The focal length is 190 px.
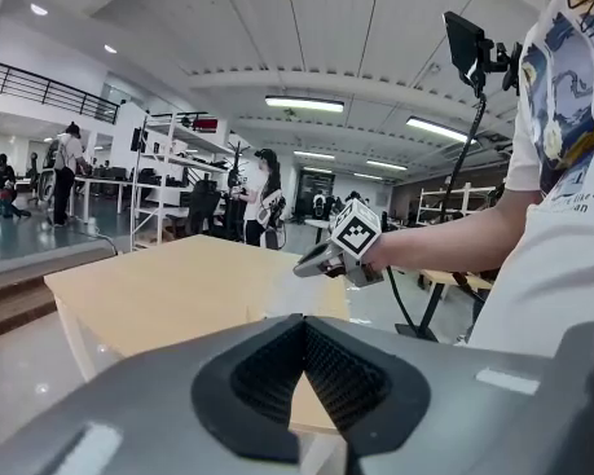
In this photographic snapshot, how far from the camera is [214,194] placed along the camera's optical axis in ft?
7.927

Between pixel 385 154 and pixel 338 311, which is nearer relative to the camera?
pixel 338 311

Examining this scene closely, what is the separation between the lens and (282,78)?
2181mm

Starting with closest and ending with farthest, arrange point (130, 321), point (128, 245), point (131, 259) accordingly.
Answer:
point (130, 321), point (131, 259), point (128, 245)

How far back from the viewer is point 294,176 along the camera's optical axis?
4912 mm

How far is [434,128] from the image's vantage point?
7.410 ft

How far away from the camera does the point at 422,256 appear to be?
308 mm

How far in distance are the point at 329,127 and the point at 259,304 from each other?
4.254 meters

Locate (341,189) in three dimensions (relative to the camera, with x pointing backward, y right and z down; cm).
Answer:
(-504.1, 117.8, -127.8)

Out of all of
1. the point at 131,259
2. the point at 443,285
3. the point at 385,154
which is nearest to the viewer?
the point at 131,259

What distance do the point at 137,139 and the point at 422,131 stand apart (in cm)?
480.9

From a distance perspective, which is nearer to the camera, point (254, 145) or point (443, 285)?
point (443, 285)

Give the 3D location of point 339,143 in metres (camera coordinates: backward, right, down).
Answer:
(-4.471, 1.065, -2.352)

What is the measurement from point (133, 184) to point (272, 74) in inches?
96.56

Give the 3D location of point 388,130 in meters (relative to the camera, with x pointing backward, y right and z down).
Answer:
(-3.456, 1.904, -2.203)

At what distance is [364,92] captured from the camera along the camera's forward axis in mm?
2117

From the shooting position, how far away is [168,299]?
1.787 feet

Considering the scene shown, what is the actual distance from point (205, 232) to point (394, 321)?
8.488ft

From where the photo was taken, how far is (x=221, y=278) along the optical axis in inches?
30.31

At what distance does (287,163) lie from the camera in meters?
4.787

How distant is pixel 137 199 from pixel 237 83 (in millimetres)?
2840

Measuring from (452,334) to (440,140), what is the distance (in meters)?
3.658

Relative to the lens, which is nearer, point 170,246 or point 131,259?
point 131,259
